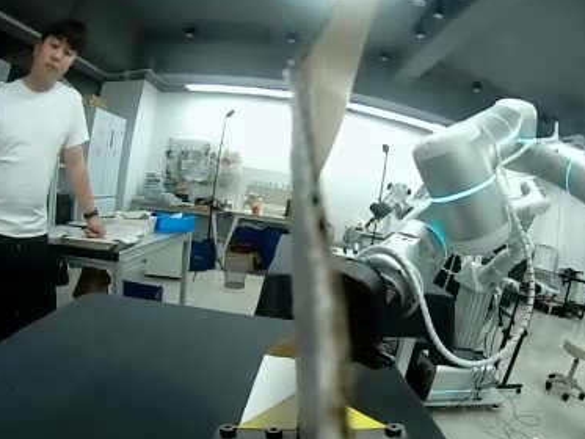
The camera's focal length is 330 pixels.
**Question:** Distance of point (576, 253) relative to point (167, 49) in metres?
**Answer:** Around 7.2 metres, point to point.

**Question:** Okay, point (226, 8) versus point (576, 253): which one's closer to the camera?
**Answer:** The closer one is point (226, 8).

**Question:** How far do you reckon point (159, 311) is from point (501, 71) in metres?
**Answer:** Close to 4.7 metres.

